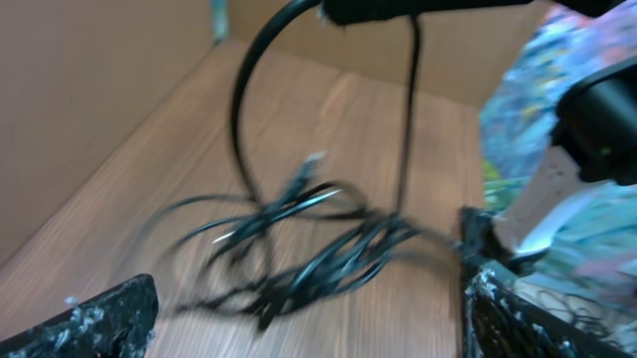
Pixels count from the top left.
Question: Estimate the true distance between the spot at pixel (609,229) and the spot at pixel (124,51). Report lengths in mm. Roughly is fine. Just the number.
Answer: 1638

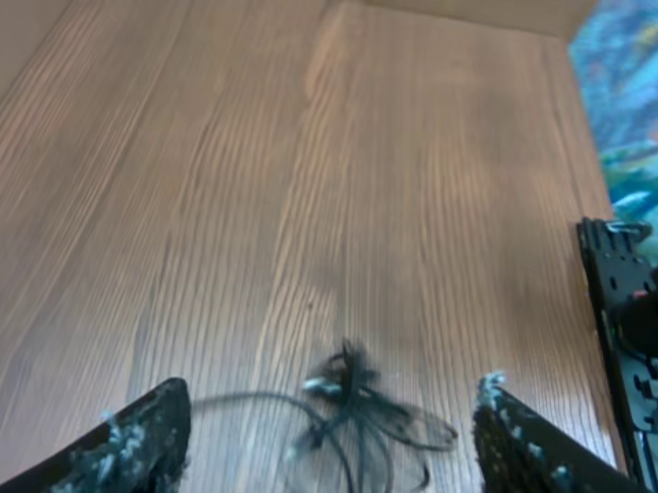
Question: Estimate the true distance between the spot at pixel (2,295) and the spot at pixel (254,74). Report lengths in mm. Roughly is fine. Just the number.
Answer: 417

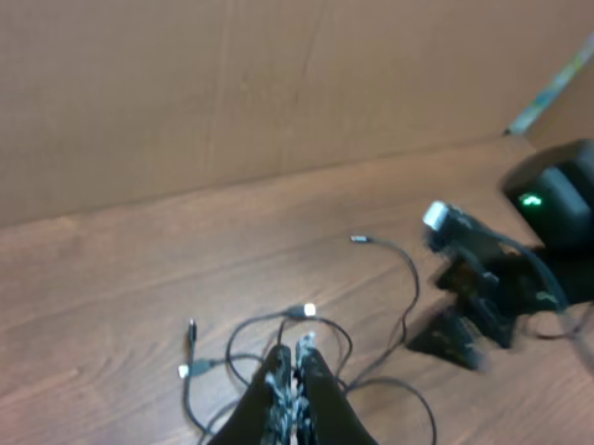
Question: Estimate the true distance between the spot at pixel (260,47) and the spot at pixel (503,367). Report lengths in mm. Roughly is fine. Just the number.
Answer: 641

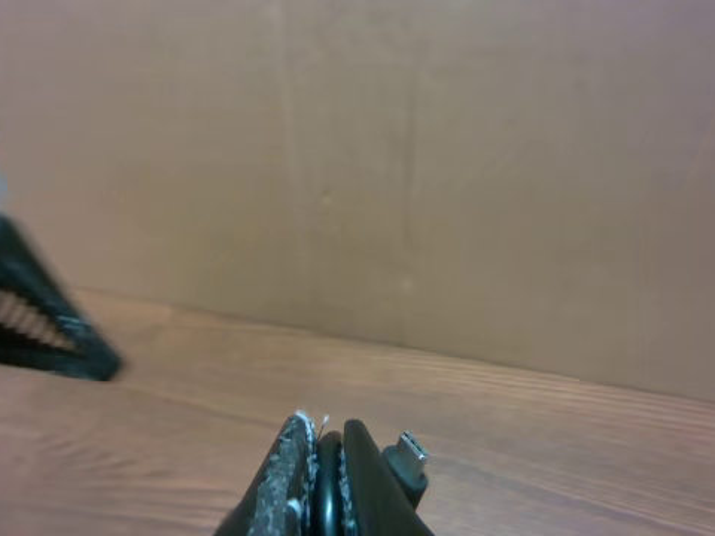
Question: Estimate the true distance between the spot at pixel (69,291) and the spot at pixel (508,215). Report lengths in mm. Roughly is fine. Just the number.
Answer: 745

